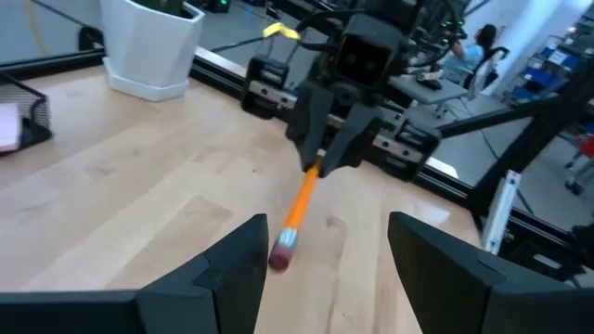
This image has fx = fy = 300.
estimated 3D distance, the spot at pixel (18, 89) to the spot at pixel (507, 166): 27.8 inches
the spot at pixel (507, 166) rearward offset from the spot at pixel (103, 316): 19.2 inches
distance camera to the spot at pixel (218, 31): 149.9 inches
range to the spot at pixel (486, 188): 21.7 inches
